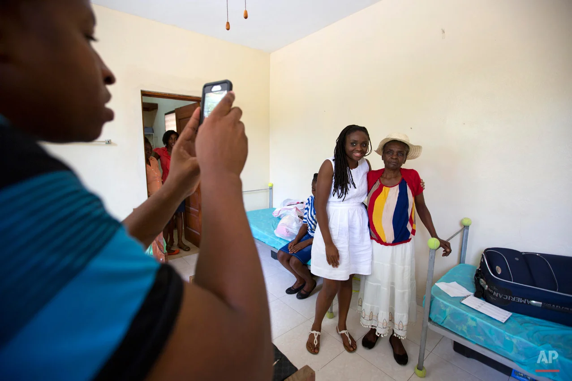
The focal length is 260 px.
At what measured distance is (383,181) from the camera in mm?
1921

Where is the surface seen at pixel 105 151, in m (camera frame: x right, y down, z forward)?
(-1.99, -0.43, 2.91)

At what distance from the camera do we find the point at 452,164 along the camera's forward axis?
2232 mm

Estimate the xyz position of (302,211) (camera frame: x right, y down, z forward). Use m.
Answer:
(0.20, 0.25, 3.15)

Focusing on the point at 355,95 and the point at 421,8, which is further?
the point at 355,95

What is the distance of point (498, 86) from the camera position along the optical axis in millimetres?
1970

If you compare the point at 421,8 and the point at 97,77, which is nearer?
the point at 97,77

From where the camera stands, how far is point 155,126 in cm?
560

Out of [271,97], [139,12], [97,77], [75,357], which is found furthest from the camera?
[271,97]

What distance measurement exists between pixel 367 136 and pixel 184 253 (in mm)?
3111

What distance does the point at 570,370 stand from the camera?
1243 mm

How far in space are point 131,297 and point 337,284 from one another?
191 cm

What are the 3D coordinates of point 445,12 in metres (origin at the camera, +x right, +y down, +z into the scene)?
(1.31, -1.46, 2.17)

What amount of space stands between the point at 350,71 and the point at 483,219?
195 centimetres

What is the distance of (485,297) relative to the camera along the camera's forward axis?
1669 millimetres

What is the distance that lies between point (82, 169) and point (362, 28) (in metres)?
3.31

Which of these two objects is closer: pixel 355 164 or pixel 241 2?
pixel 355 164

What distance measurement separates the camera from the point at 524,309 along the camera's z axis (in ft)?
5.02

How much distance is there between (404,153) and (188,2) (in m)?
2.60

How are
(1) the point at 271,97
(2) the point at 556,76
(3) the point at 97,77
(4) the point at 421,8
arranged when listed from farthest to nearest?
(1) the point at 271,97
(4) the point at 421,8
(2) the point at 556,76
(3) the point at 97,77

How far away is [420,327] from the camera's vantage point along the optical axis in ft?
7.33

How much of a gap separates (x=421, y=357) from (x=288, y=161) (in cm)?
278

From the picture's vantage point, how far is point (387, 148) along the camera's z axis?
6.21 feet
